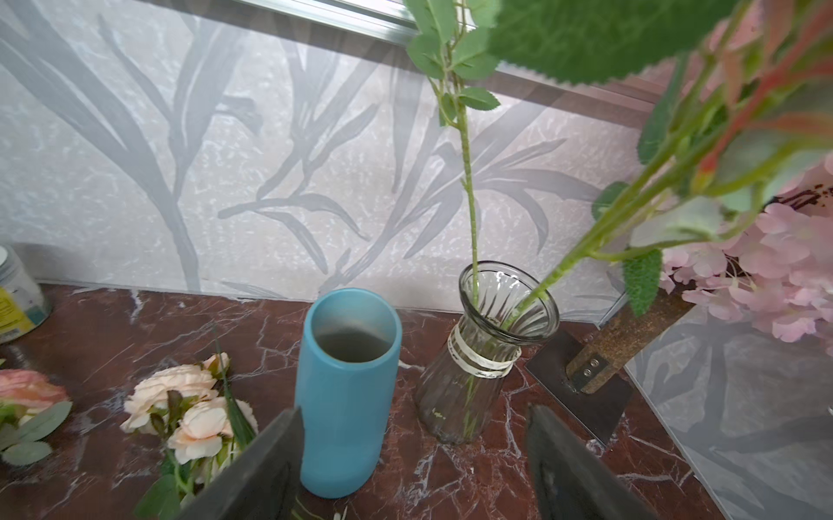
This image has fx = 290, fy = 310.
Is the blue vase at [347, 395] sitting left or right of the fingertips? -> Left.
How much more forward travel do the fingers need to be level with the blue vase at [347, 395]? -> 7.8 centimetres.
